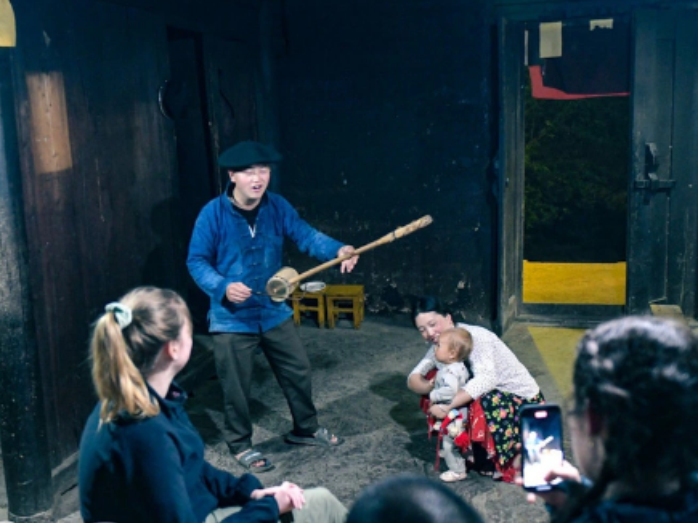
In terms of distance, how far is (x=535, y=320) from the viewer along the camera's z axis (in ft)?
28.6

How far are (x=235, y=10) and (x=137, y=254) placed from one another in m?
2.90

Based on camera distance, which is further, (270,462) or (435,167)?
(435,167)

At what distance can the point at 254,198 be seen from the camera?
5257mm

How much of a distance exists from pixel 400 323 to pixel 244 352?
3511 mm

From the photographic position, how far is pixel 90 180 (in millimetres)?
4967

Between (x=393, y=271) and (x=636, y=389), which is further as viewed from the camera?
(x=393, y=271)

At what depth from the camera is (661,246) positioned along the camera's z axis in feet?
27.0

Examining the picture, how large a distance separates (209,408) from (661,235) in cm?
494

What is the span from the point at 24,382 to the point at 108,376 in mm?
1959

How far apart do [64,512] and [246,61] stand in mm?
4760

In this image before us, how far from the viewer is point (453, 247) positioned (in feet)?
27.6

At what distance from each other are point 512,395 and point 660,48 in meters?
4.56

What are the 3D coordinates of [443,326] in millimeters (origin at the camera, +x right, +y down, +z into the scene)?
(588, 407, 4958)

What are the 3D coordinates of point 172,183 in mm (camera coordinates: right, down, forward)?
(-1425, -629, 6167)

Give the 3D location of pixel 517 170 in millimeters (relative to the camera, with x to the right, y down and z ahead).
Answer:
(1767, -961, 8400)

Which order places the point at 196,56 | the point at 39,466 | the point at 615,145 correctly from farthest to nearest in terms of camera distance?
the point at 615,145 → the point at 196,56 → the point at 39,466

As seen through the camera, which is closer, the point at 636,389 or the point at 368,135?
the point at 636,389

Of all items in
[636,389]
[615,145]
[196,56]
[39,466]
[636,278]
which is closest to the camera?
[636,389]

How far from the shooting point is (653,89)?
310 inches

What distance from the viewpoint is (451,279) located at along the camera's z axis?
27.8ft

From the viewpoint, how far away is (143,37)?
5605mm

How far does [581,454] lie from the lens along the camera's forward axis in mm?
1993
